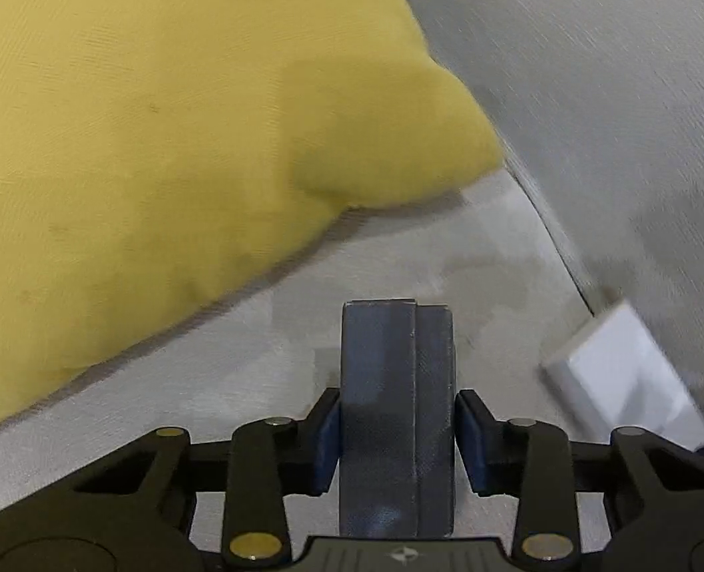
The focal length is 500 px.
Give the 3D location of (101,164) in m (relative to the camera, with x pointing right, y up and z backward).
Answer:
(-0.081, 0.038, -0.144)

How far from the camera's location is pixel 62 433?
202 millimetres

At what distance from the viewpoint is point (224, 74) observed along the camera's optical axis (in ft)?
0.493

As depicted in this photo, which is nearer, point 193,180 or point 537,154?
point 193,180

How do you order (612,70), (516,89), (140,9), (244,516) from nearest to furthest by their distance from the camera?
(244,516), (140,9), (612,70), (516,89)

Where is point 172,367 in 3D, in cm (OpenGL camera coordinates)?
(-8.0, -3.6, -21.3)

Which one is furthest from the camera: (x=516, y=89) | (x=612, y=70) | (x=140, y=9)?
(x=516, y=89)

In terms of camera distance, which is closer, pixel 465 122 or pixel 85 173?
pixel 85 173

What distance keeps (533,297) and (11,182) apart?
0.227 metres

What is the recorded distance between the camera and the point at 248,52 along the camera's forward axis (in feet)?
0.496

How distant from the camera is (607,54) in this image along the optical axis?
0.586ft

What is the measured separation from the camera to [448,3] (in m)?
0.234

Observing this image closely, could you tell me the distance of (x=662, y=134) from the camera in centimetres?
17.5

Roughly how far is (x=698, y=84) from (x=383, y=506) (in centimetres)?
18.8

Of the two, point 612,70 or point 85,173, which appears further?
point 612,70

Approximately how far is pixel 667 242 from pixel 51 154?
0.811 feet

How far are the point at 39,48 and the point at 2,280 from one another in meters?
0.077

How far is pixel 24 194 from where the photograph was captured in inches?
5.40

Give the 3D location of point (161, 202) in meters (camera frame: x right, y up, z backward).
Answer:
(-0.063, 0.027, -0.155)

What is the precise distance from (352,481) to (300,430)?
0.024 metres

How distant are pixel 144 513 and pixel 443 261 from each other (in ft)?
0.620

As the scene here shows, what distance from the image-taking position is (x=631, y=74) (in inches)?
6.85

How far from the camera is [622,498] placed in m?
0.074
